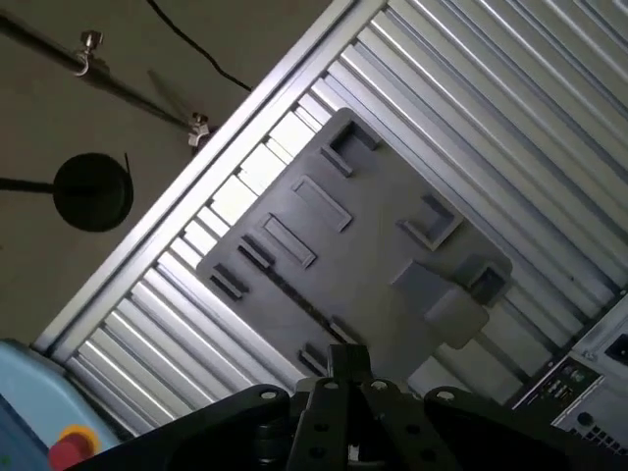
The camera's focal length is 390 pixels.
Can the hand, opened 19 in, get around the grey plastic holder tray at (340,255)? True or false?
true
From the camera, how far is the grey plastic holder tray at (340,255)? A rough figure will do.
35 cm or so.
